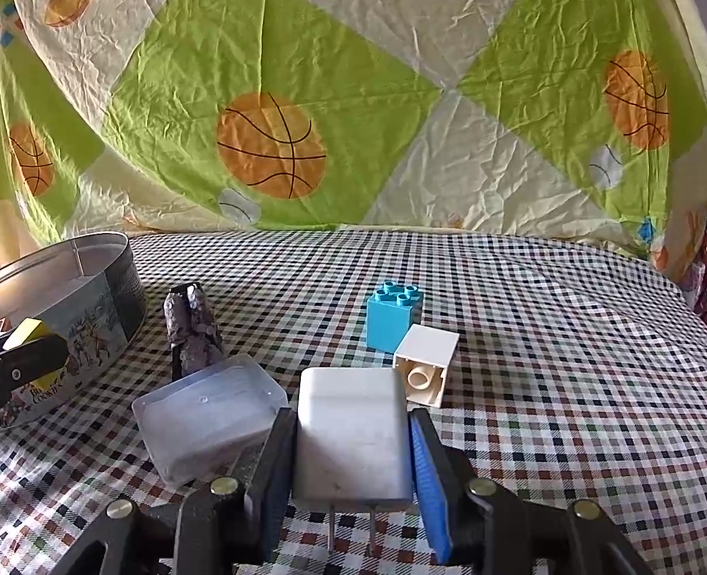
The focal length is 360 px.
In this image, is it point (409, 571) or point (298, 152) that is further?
point (298, 152)

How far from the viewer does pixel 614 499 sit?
12.3cm

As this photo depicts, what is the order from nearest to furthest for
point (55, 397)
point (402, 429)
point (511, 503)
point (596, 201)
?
point (511, 503) < point (402, 429) < point (55, 397) < point (596, 201)

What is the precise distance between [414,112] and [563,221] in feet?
0.87

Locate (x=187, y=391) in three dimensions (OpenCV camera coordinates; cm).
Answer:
(-9.2, 5.5, 17.6)

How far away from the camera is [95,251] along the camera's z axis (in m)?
0.36

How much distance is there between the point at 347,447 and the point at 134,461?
136 millimetres

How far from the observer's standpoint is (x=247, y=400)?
0.17m

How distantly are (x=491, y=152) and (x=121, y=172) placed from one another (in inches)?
22.92

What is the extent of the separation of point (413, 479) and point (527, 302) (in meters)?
0.28

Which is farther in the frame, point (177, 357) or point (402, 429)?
point (177, 357)

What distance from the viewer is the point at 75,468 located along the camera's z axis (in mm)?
136

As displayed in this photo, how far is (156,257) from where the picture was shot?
456 millimetres

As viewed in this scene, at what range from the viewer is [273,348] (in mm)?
256

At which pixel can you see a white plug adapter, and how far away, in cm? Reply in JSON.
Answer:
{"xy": [351, 437], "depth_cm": 10.3}

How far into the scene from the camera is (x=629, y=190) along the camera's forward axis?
411mm

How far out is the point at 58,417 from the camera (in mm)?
173

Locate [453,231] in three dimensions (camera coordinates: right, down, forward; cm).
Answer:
(14.5, -8.3, 50.6)
